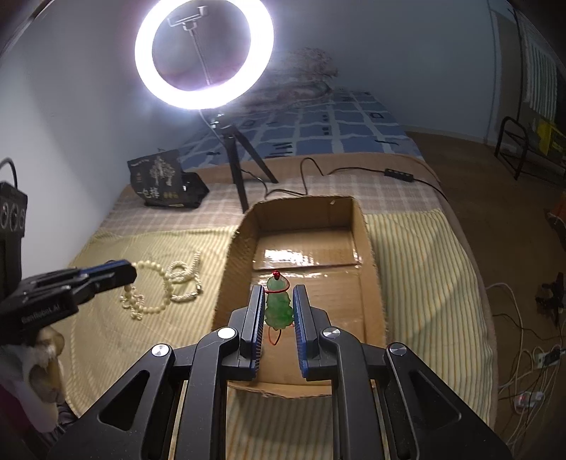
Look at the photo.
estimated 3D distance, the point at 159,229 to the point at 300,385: 438 mm.
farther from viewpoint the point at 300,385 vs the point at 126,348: The point at 126,348.
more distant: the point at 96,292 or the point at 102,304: The point at 102,304.
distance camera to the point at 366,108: 868 mm.
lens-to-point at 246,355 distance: 70 mm.
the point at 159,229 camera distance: 458 mm.
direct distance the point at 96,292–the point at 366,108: 1150 mm.
